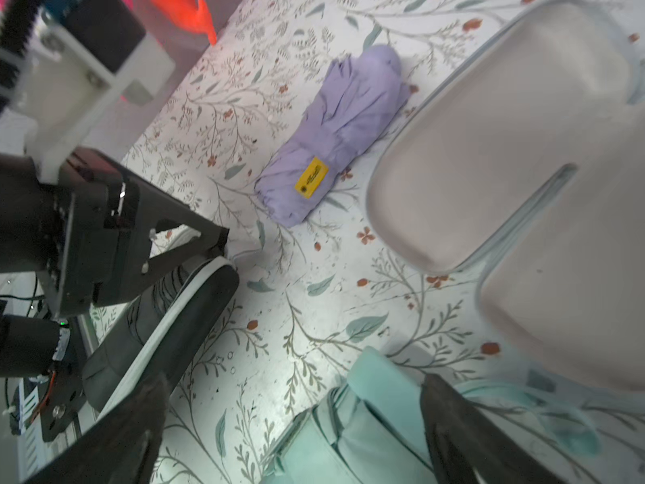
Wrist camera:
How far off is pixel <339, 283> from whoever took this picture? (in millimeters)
Pixel <339, 283> sits about 217 mm away.
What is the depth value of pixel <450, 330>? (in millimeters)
Pixel <450, 330> sits about 179 mm away.
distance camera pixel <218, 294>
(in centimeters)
Depth: 20 cm.
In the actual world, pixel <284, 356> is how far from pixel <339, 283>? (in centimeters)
Roughly 7 cm in a straight line.
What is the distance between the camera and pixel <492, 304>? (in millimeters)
168 mm or so.
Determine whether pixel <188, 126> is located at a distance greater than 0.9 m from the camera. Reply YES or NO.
NO
